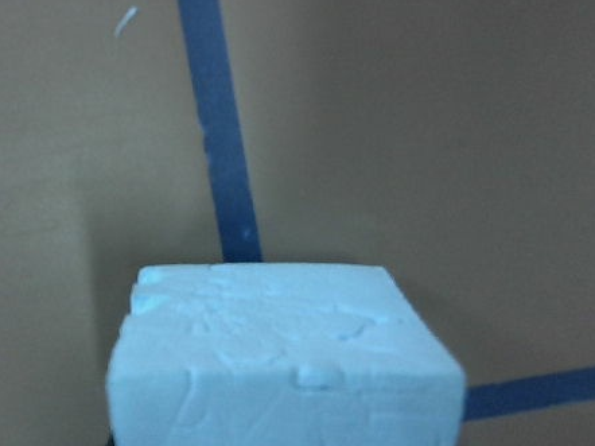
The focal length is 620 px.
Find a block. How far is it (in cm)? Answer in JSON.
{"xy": [276, 387], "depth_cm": 10.6}
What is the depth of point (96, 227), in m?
0.169
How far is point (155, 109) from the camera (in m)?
0.163
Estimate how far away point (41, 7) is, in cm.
15.8
